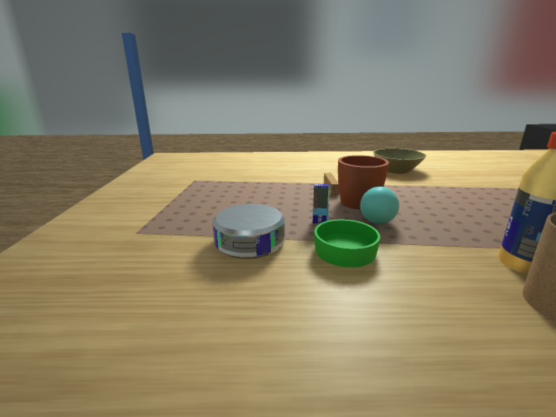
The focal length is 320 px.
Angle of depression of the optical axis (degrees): 23°
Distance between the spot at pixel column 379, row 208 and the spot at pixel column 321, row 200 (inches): 2.9 inches
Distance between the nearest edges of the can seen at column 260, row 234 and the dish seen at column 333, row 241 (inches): 1.4 inches
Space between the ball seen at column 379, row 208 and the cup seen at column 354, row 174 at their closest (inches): 0.6 inches
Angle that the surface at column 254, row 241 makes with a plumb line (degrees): 0°
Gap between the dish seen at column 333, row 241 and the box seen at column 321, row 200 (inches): 1.4 inches
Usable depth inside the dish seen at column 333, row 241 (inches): 0.7 inches
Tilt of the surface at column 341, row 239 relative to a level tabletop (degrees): 0°
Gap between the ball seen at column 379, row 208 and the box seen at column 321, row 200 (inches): 1.7 inches
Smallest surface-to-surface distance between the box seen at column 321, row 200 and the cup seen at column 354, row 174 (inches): 2.2 inches
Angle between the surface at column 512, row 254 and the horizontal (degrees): 89°
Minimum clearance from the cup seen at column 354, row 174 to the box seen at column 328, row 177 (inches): 0.4 inches
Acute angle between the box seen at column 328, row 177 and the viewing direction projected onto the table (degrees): 3°
